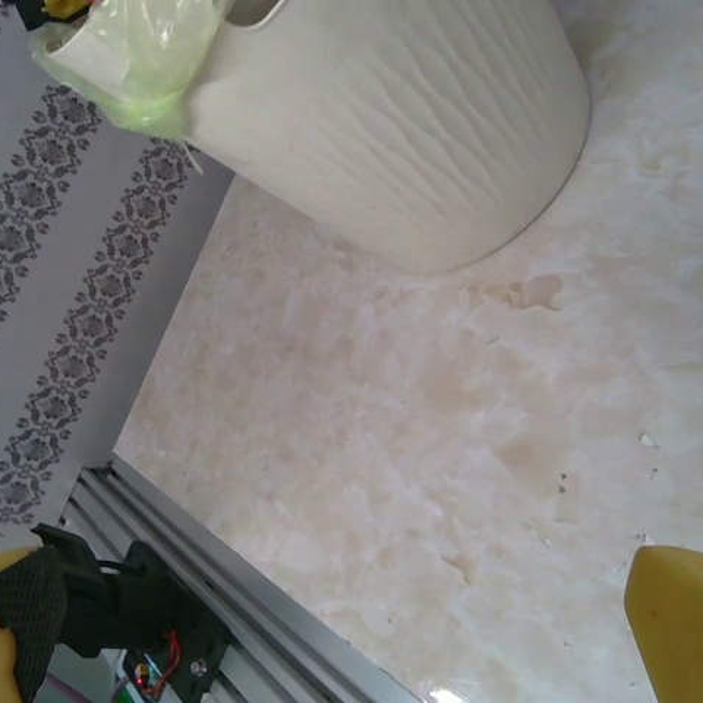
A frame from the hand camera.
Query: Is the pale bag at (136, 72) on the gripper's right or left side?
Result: Left
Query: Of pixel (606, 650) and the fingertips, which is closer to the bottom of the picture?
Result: Pixel (606, 650)
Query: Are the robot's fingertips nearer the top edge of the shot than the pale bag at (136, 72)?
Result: No
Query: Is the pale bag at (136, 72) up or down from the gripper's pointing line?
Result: Up
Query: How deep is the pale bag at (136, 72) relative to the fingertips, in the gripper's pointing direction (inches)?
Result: 9.4 in
